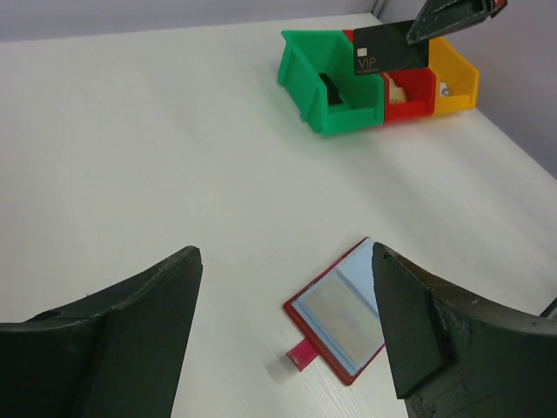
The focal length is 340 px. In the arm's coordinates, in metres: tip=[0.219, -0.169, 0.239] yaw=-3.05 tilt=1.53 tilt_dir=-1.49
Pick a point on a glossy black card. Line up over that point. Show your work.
Glossy black card: pixel (381, 48)
Where the gripper would land: (230, 368)
Gap right in the image ≈ 0.128 m
Gap up in the image ≈ 0.324 m
Image right, in the arm's axes = (cos(yaw), sin(yaw)) = (cos(-3.05), sin(-3.05)) = (-0.996, -0.091)
Image up, in the arm's axes = (-sin(yaw), cos(yaw)) = (0.091, -0.996)
Move = gap right × image right + gap up × image up = 0.128 × (-0.996, -0.091) + 0.324 × (0.091, -0.996) = (-0.098, -0.334) m
Goal = tip + move = (0.219, -0.169) + (-0.098, -0.334) = (0.121, -0.503) m
Distance to move = √((-0.098)² + (-0.334)²) = 0.348 m
Already lined up (within 0.02 m)? 0.348 ≥ 0.02, so no
